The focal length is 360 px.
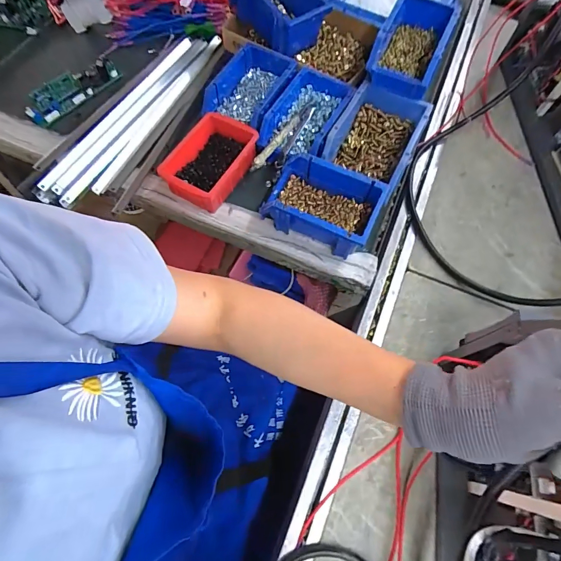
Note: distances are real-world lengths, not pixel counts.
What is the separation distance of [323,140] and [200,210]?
0.217 meters

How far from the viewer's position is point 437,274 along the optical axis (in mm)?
568

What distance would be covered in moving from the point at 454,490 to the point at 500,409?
329 millimetres

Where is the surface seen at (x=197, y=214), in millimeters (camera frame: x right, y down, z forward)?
(-130, -103, 563)

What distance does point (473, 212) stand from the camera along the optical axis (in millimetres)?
615

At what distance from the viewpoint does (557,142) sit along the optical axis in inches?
26.19

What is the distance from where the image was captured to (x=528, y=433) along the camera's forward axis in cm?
18.9

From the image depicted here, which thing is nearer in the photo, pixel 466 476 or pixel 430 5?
pixel 466 476

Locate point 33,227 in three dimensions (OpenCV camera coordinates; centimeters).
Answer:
(-15.0, -3.2, 21.7)

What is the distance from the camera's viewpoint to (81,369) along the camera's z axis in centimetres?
22.4

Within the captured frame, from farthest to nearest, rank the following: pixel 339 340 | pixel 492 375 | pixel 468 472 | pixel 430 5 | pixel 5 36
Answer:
1. pixel 5 36
2. pixel 430 5
3. pixel 468 472
4. pixel 339 340
5. pixel 492 375

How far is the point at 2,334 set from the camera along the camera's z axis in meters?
0.191

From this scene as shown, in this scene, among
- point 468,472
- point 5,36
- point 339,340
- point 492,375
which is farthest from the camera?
point 5,36

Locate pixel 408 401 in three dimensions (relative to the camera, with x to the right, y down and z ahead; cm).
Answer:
(8.2, 7.8, 22.9)

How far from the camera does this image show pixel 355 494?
0.446 metres

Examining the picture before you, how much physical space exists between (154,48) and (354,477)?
82.1 cm

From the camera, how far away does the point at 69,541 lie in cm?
19.1

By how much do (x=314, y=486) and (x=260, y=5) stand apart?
2.491 ft

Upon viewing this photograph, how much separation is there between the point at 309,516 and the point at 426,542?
145mm

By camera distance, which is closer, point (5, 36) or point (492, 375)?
point (492, 375)

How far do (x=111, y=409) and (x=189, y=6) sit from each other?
76.7 centimetres

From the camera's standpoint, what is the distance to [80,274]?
0.224m

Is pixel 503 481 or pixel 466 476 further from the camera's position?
pixel 466 476
